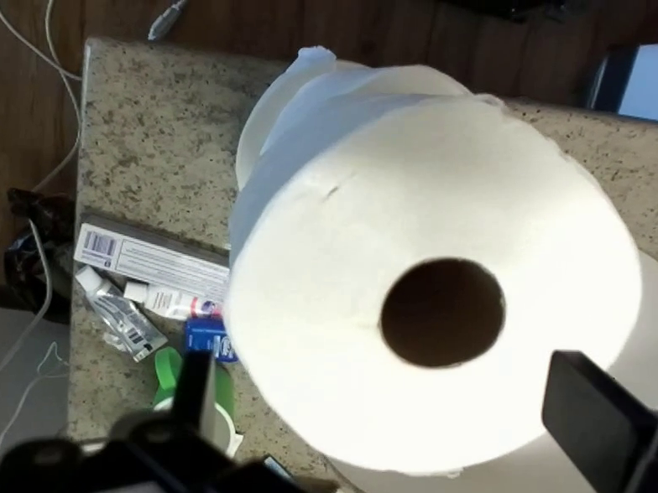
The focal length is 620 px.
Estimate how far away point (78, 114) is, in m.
1.285
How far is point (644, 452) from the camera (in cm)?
11.0
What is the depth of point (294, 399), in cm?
21.5
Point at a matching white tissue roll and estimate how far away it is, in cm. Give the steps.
Pixel: (434, 252)
Endpoints: (281, 415), (552, 141)
Apparent span = sqrt((552 - 281)^2 + (415 - 141)^2) = 385 px
Actual span: about 12.3 cm
Depth = focal length * actual span / apparent span = 620 * 12.3 / 385 = 19.8 cm
